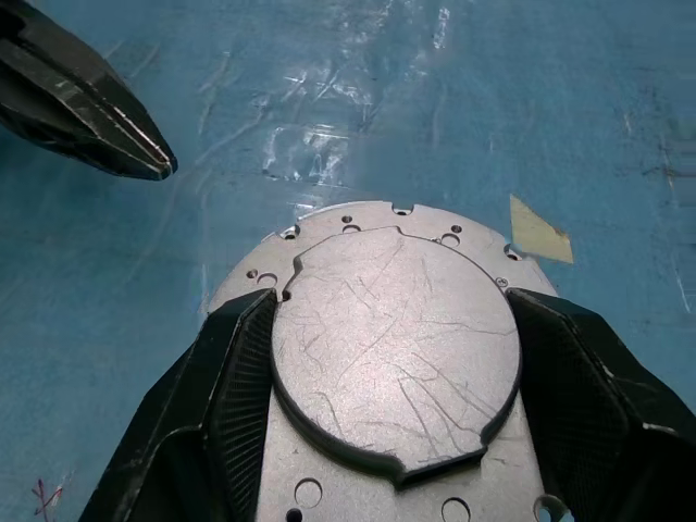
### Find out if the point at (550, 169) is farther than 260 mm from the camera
no

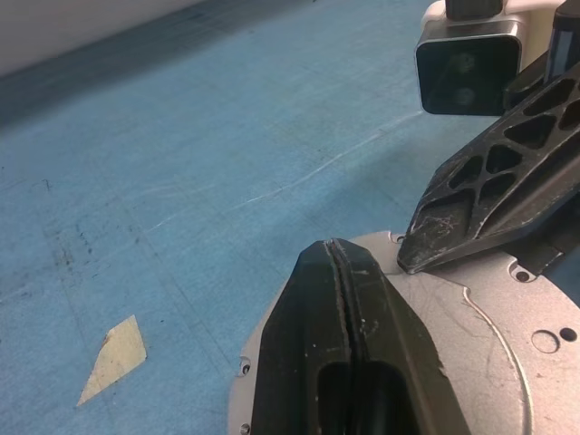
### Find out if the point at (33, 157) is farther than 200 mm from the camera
yes

